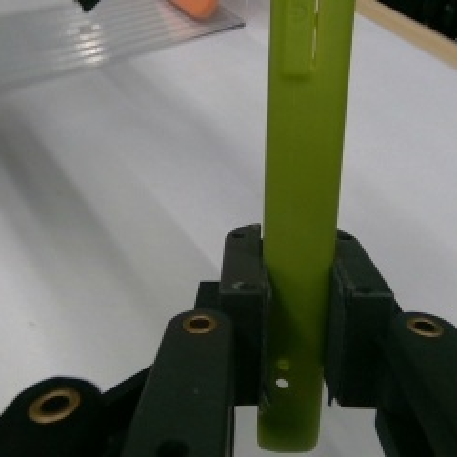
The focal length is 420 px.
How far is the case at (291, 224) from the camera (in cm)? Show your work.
Physical span ≈ 1.4 cm
Edges: (263, 223), (335, 227)
Apparent span = √((335 - 263)² + (227 - 223)²) = 72 px
Depth = focal length · physical span / apparent span = 420 · 1.4 / 72 = 8.2 cm
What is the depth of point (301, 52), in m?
0.071
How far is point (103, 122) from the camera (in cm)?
25.4
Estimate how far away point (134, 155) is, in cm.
23.9
